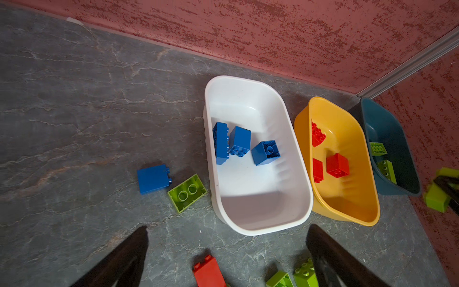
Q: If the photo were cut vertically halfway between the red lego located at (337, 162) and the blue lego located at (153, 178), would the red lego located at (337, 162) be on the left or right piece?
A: right
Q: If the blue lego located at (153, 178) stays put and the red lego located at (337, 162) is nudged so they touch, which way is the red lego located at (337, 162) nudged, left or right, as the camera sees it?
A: left
